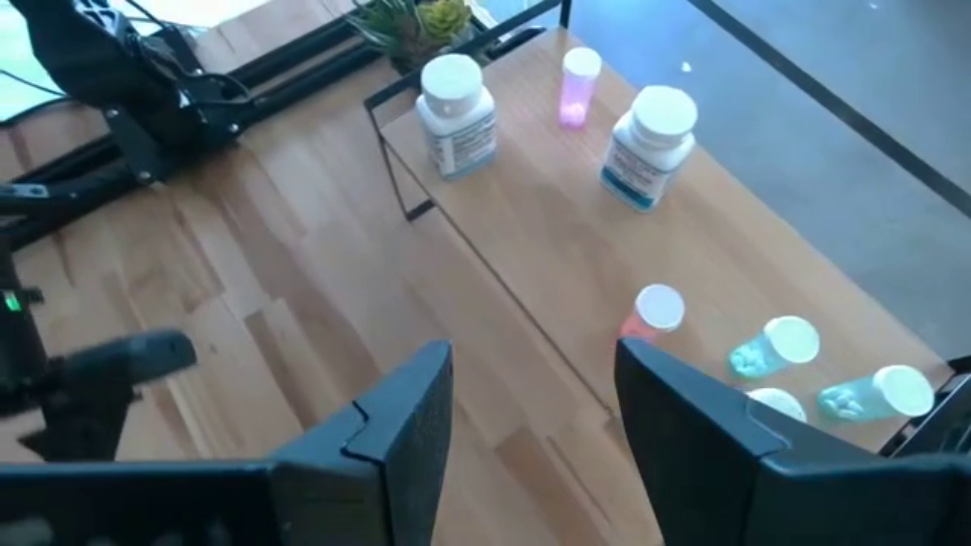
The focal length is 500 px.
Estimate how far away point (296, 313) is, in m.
0.499
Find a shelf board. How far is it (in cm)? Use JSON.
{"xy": [562, 228], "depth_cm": 36.6}
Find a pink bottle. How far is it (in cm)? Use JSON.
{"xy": [578, 87], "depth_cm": 35.8}
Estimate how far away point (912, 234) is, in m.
1.476
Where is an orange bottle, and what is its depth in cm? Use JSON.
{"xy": [654, 313], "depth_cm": 27.8}
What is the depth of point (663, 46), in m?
1.804
